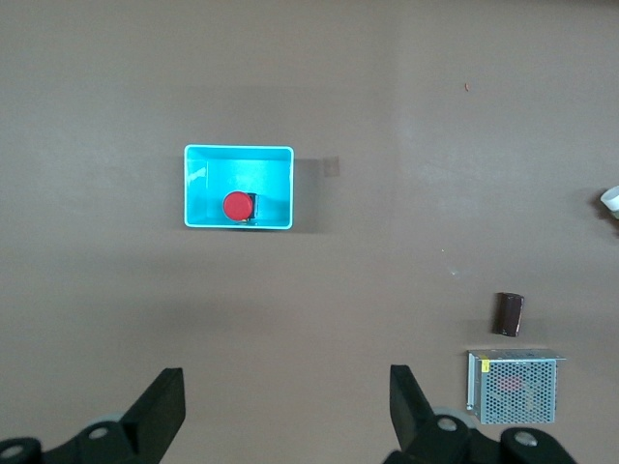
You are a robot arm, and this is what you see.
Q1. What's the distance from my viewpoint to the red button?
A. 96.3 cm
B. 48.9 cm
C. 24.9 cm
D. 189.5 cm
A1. B.

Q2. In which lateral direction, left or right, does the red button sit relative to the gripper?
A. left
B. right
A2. A.

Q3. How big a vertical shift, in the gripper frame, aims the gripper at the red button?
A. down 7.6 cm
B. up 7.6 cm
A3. B.

